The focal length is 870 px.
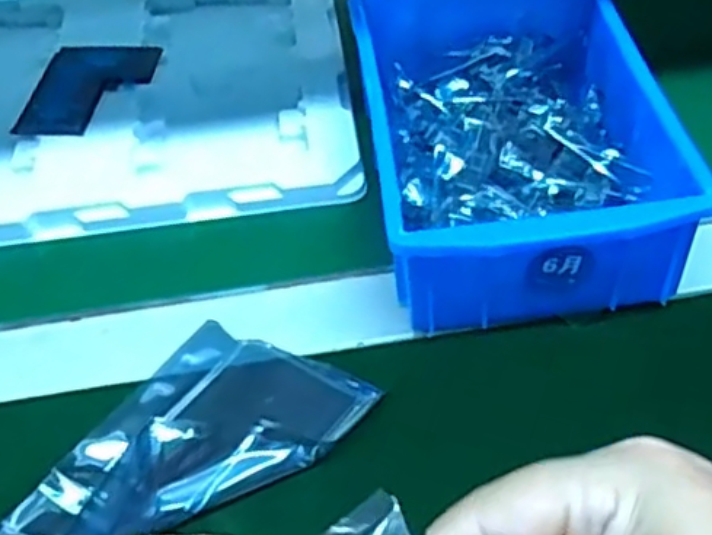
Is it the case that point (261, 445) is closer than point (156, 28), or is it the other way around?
point (261, 445)

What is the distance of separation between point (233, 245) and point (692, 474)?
0.34 m

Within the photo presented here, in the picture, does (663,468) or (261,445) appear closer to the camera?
(663,468)

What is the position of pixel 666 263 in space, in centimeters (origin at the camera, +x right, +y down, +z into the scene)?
(13.1, -0.2, 35.5)

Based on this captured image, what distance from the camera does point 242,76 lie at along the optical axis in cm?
52.0

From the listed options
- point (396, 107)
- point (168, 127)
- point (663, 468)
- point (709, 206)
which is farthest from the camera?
point (168, 127)

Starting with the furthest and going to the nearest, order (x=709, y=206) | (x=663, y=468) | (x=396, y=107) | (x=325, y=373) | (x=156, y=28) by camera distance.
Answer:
(x=156, y=28) → (x=396, y=107) → (x=325, y=373) → (x=709, y=206) → (x=663, y=468)

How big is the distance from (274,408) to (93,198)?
0.540ft

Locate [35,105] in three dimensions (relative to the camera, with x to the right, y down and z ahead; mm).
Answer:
(-171, -87, 496)

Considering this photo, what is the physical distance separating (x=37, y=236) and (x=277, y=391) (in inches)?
6.39

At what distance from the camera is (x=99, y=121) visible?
1.607ft

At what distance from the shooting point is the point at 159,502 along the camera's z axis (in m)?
0.32

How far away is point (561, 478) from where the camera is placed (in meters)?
0.20

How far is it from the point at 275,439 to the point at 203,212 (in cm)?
14.7

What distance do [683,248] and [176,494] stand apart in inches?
8.79

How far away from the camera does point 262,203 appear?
0.44 m

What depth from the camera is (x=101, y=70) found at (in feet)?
1.69

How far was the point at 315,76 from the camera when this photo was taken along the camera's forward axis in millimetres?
506

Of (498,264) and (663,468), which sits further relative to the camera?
(498,264)

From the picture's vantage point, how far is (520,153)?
0.40 metres

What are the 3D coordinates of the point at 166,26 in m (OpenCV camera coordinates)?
(-0.116, -0.149, 0.567)

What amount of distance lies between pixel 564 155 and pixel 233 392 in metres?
0.18

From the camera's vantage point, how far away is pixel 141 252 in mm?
484
